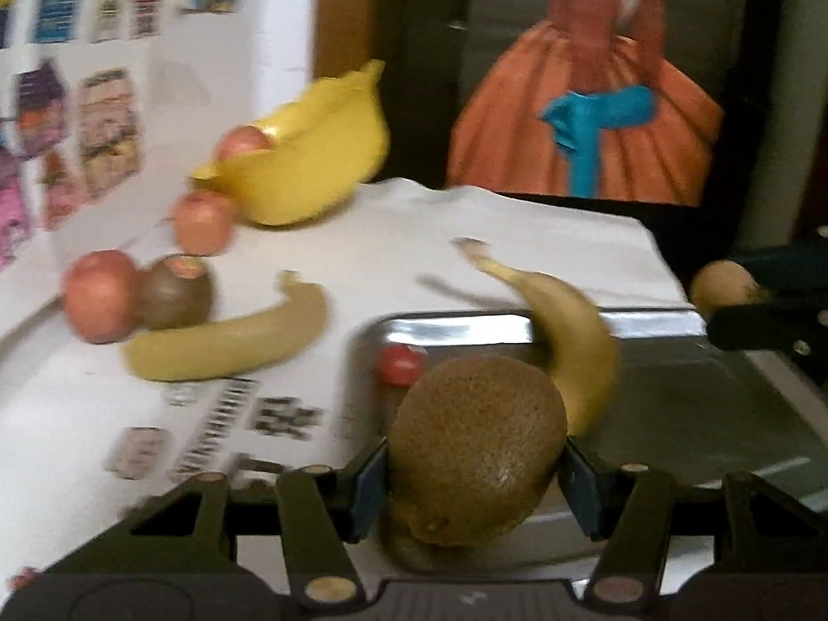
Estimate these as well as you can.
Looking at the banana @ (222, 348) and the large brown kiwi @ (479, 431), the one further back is the banana.
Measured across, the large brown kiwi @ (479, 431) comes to 5 centimetres.
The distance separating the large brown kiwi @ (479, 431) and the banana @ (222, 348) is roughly 19 centimetres.
